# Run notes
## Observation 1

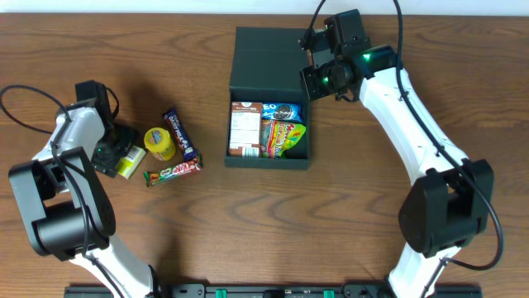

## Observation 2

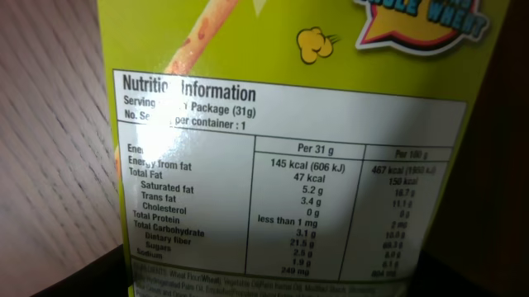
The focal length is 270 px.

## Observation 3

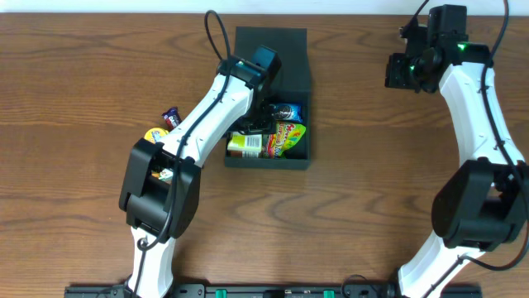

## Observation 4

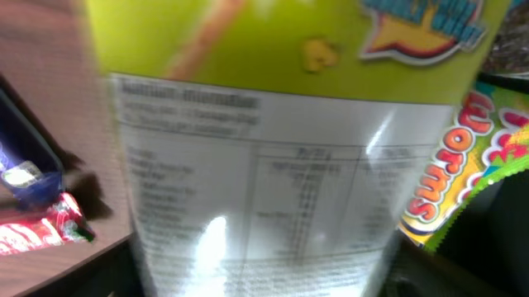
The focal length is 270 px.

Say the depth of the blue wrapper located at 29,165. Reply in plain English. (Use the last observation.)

The camera is 15.1 centimeters from the blue wrapper located at 29,165.

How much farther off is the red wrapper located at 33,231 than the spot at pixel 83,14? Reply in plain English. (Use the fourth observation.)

The red wrapper located at 33,231 sits 3.0 centimeters further back.

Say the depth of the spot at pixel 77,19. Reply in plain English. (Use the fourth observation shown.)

Roughly 13.5 centimeters from the viewpoint.

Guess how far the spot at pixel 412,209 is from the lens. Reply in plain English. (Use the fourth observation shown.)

About 13.5 centimeters.

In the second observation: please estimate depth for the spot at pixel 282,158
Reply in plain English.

Looks like 5.6 centimeters.

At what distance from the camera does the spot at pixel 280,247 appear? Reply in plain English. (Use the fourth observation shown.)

That's 6.6 centimeters.

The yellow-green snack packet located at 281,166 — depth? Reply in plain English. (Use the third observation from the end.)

I'd say 5.6 centimeters.

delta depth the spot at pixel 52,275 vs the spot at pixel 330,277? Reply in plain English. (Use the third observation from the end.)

Roughly 6.6 centimeters.

